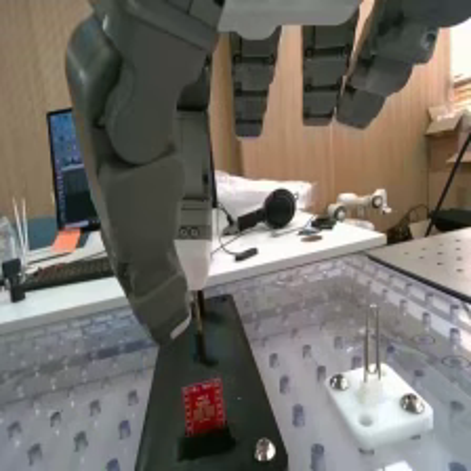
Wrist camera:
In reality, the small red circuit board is 1.8 cm wide.
